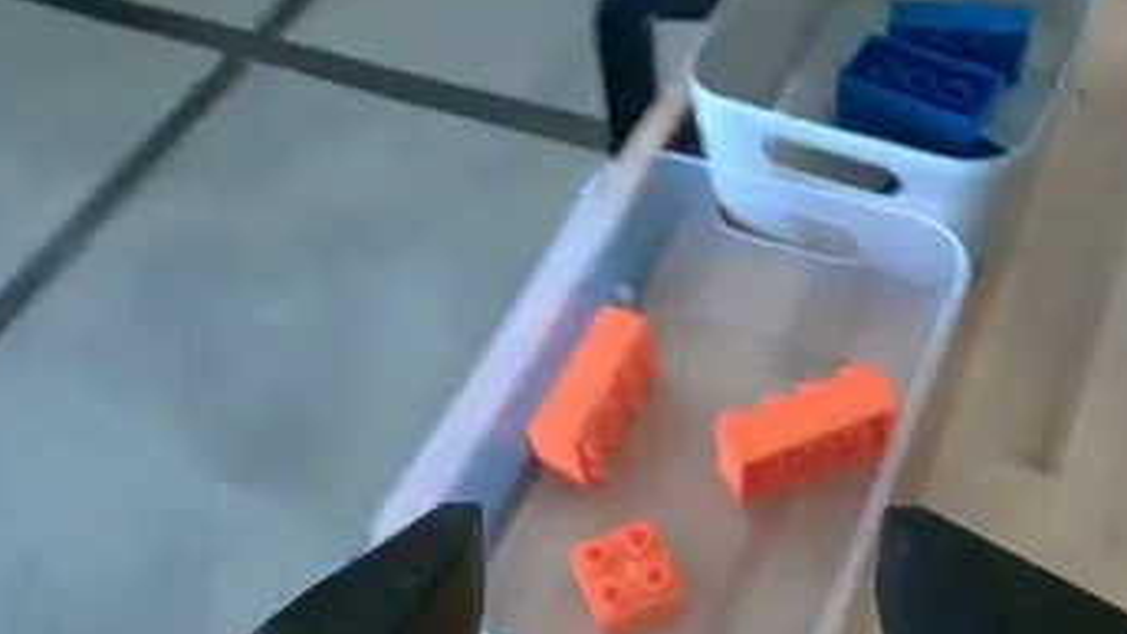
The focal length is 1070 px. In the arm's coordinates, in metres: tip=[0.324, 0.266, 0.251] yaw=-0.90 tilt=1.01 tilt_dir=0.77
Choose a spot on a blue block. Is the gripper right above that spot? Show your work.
Blue block: at (977, 34)
Going straight down, the gripper lands: below the picture
Error right in the picture: about 0.129 m
Error up in the picture: about 0.369 m
Picture right, in the arm's axes = (cos(yaw), sin(yaw)) = (cos(-0.90), sin(-0.90)) = (0.622, -0.783)
Picture up, in the arm's axes = (-sin(yaw), cos(yaw)) = (0.783, 0.622)
Move = error right * picture right + error up * picture up = 0.129 * (0.622, -0.783) + 0.369 * (0.783, 0.622) = (0.369, 0.129) m
Target = tip + move = (0.324, 0.266) + (0.369, 0.129) = (0.693, 0.395) m
Distance to move = sqrt(0.369^2 + 0.129^2) = 0.391 m
Lined up (within 0.02 m)? 0.391 >= 0.02, so no
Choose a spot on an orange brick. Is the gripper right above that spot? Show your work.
Orange brick: at (629, 576)
Going straight down, the gripper lands: below the picture
Error right in the picture: about -0.039 m
Error up in the picture: about 0.117 m
Picture right, in the arm's axes = (cos(yaw), sin(yaw)) = (cos(-0.90), sin(-0.90)) = (0.622, -0.783)
Picture up, in the arm's axes = (-sin(yaw), cos(yaw)) = (0.783, 0.622)
Move = error right * picture right + error up * picture up = -0.039 * (0.622, -0.783) + 0.117 * (0.783, 0.622) = (0.067, 0.103) m
Target = tip + move = (0.324, 0.266) + (0.067, 0.103) = (0.391, 0.369) m
Distance to move = sqrt(0.067^2 + 0.103^2) = 0.123 m
Lined up (within 0.02 m)? 0.123 >= 0.02, so no
